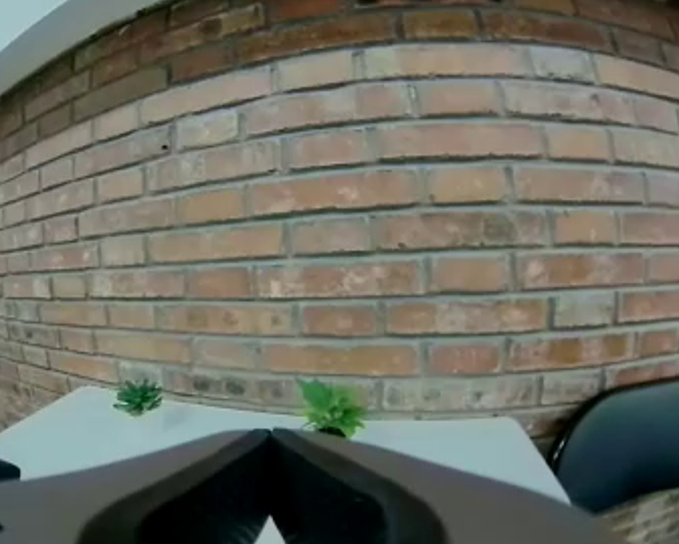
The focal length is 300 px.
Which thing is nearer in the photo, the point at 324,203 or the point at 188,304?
the point at 324,203

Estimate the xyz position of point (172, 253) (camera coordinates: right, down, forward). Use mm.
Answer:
(-259, -30, 428)

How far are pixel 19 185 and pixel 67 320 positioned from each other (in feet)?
1.122

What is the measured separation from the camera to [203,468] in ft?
0.230

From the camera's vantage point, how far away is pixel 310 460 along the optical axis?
83 mm

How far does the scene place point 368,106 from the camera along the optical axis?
1.269 ft

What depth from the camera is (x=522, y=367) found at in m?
0.413

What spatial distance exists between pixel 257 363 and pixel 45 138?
2.081ft

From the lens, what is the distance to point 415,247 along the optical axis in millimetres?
405

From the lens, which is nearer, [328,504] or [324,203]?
[328,504]

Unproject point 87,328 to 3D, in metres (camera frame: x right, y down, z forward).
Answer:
(-0.486, 0.113, 0.461)

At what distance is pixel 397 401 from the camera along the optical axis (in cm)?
43.2

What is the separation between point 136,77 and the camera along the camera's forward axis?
1.288ft

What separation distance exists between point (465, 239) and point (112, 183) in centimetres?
56.4

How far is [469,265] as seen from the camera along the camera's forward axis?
1.323 ft

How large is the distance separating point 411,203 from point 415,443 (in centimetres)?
31.6

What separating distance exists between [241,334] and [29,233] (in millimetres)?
547

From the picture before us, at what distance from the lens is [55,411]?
364 millimetres

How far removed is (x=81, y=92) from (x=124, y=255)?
345 mm

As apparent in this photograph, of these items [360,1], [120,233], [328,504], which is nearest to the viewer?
[328,504]

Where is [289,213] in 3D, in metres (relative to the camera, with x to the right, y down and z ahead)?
(-0.067, -0.081, 0.411)

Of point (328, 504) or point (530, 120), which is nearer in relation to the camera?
point (328, 504)

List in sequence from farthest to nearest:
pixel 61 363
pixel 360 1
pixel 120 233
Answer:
pixel 61 363 → pixel 120 233 → pixel 360 1
